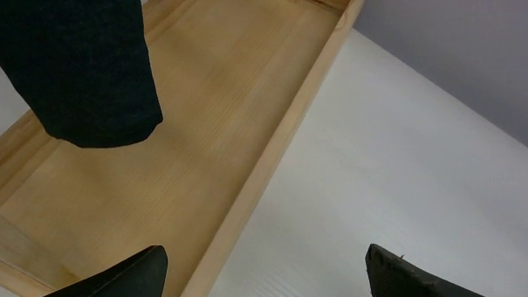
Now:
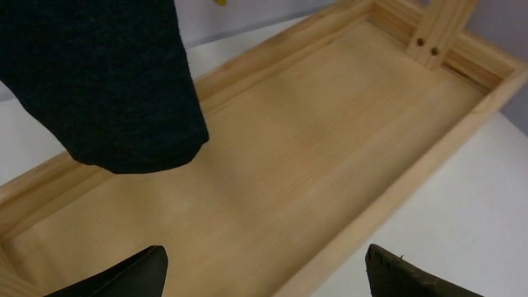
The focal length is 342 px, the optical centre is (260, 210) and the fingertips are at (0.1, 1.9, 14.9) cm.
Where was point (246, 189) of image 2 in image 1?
[178, 134]
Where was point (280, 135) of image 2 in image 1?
[192, 81]
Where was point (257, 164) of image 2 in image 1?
[181, 111]
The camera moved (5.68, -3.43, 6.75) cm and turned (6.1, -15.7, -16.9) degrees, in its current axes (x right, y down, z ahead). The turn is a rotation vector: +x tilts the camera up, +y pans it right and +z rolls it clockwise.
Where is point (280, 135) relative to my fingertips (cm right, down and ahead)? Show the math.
Match in image 1: (192, 81)
Lens distortion: small
With the camera's turn undone = (192, 81) rotated by (-6.1, 15.7, 16.9) degrees = (320, 121)
Shift in x = 320 - 280 = 40 px
Pixels from centre = 320 - 260 = 60 px
Depth = (focal length * move right - pixels from centre * move ahead) / shift = (342 * 5.68 - 60 * 6.75) / 40 = (1942.56 - 405) / 40 = 1537.56 / 40 = 38.4 cm
Right of the camera = (x - centre x) * depth / focal length = (280 - 260) * 38.4 / 342 = 2.2 cm
Down from the camera = (y - centre y) * depth / focal length = (135 - 210) * 38.4 / 342 = -8.4 cm
Offset = (right, down, depth) - fingertips = (2.2, -8.4, 38.4) - (0.1, 1.9, 14.9) = (2.1, -10.3, 23.5) cm
Between the fingers? no
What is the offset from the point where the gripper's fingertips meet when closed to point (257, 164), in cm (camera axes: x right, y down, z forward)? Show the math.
Match in image 1: (181, 111)
Lens distortion: small
With the camera's turn undone = (181, 111) rotated by (-6.1, 15.7, 16.9) degrees = (301, 146)
Shift in x = 301 - 257 = 44 px
Pixels from centre = 301 - 260 = 41 px
Depth = (focal length * move right - pixels from centre * move ahead) / shift = (342 * 5.68 - 41 * 6.75) / 44 = (1942.56 - 276.75) / 44 = 1665.81 / 44 = 37.9 cm
Right of the camera = (x - centre x) * depth / focal length = (257 - 260) * 37.9 / 342 = -0.3 cm
Down from the camera = (y - centre y) * depth / focal length = (164 - 210) * 37.9 / 342 = -5.1 cm
Offset = (right, down, depth) - fingertips = (-0.3, -5.1, 37.9) - (0.1, 1.9, 14.9) = (-0.4, -7.0, 23.0) cm
Between the fingers? no
